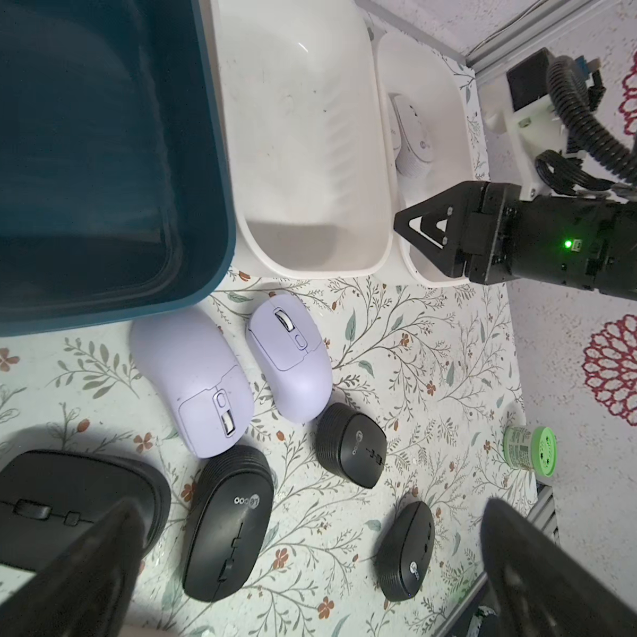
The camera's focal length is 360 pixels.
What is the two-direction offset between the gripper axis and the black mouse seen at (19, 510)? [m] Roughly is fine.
left by 0.16 metres, down by 0.08 metres
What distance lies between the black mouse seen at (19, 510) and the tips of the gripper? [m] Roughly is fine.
0.19 metres
